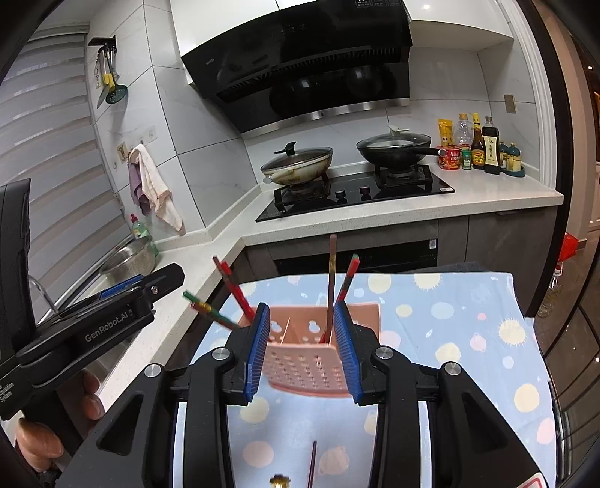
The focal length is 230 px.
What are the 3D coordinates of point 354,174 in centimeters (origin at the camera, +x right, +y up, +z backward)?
(27.1, 40.1, -113.0)

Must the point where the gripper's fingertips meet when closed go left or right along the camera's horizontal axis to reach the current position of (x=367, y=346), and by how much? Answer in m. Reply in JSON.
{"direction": "right", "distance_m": 0.025}

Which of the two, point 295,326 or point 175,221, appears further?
point 175,221

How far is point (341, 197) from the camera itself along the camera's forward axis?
840 millimetres

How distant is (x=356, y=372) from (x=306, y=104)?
45.72 inches

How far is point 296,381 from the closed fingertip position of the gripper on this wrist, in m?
0.24

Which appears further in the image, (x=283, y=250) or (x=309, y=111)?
(x=309, y=111)

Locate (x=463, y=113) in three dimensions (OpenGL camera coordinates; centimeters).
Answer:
(87.7, 75.2, -85.6)

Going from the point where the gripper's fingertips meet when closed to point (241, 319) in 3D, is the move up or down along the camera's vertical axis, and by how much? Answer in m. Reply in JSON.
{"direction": "down", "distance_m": 0.058}

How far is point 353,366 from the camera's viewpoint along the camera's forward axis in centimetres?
7.5

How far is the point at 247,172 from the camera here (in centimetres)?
121.8

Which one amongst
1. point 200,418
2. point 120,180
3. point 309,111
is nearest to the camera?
point 200,418

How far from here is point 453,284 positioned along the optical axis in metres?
0.42

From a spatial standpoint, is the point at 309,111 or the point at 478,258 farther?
the point at 309,111

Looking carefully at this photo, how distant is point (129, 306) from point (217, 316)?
17.5 centimetres

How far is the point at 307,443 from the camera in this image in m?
0.25

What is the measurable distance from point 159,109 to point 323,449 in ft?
3.37

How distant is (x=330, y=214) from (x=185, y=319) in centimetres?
54.5

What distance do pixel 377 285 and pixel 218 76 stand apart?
3.205 ft

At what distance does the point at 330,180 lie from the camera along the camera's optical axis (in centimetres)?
113.8

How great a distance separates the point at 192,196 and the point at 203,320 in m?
0.47

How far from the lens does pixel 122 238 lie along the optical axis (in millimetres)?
869

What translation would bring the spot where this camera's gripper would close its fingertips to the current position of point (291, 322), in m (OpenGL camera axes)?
(-0.015, -0.064, -0.195)

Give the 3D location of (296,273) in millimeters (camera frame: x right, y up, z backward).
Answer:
(-17, -77, -873)

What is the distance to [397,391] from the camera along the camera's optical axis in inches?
2.27

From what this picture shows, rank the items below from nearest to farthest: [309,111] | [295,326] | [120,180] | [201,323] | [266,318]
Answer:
1. [266,318]
2. [295,326]
3. [201,323]
4. [120,180]
5. [309,111]

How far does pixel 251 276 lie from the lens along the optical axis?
86.9 cm
